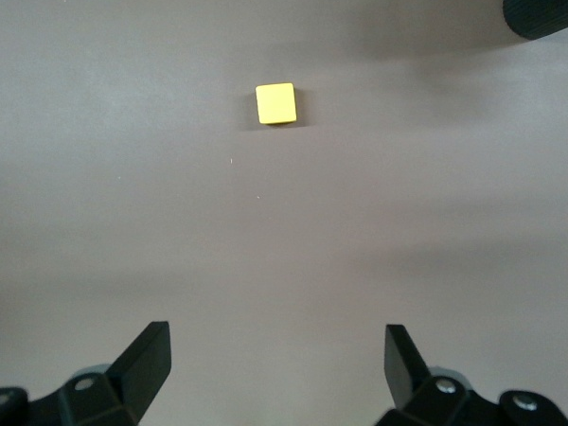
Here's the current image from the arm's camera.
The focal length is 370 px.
Prompt: Left of the end effector or right of it, where's the block? Format: JSON
Response: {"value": "left"}

Prompt: In the wrist camera, up or down from the end effector centerline, how far is the block? Use cm. Format: JSON Count down as positive.
Response: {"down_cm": -15}

Prompt: how much further does the gripper need to advance to be level with the block
Use cm. Format: JSON
Response: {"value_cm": 35}

